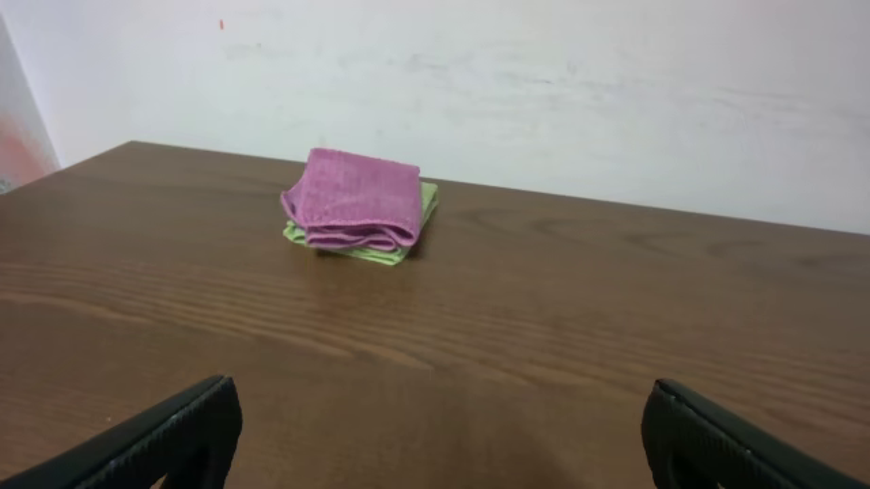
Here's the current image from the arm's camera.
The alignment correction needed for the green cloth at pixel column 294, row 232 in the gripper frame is 5.9 inches left and 4.6 inches down.
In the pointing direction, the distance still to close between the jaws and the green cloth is 13.6 inches.
